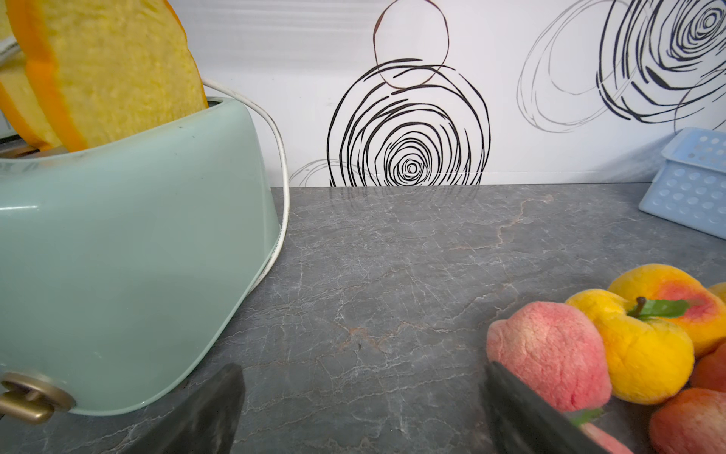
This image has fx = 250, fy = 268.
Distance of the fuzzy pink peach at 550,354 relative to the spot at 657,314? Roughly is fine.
11 cm
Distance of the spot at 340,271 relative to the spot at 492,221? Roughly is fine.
24 cm
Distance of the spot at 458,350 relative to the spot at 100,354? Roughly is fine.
26 cm
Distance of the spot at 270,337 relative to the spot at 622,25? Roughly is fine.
67 cm
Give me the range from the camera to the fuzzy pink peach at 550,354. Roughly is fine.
16 cm
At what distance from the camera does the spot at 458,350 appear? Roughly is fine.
23 cm
